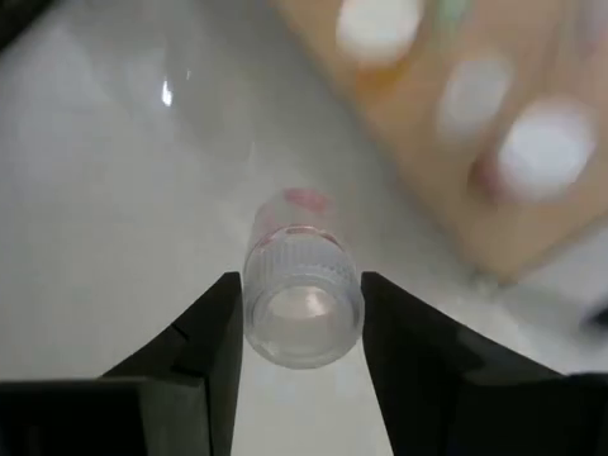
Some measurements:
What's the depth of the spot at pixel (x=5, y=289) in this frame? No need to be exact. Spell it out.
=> Forty centimetres.
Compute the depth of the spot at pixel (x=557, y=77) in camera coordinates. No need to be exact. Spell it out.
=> Twenty-seven centimetres.
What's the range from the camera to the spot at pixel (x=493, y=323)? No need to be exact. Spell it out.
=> Thirty-two centimetres.
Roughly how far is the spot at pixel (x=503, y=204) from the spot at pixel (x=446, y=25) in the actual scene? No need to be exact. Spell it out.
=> Thirteen centimetres.
